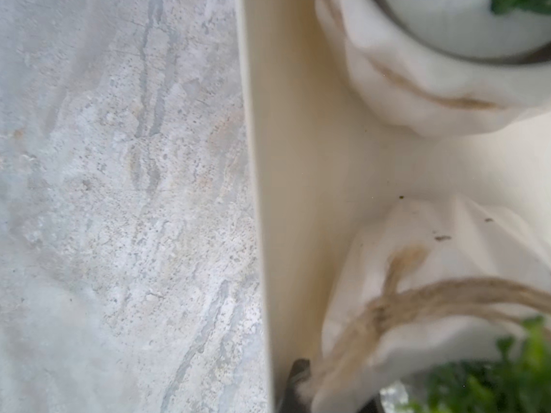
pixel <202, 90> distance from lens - 0.17m.
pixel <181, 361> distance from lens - 0.20m.
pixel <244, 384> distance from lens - 0.19m.
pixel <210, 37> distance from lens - 0.16m.
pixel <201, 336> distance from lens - 0.19m.
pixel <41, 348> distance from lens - 0.23m.
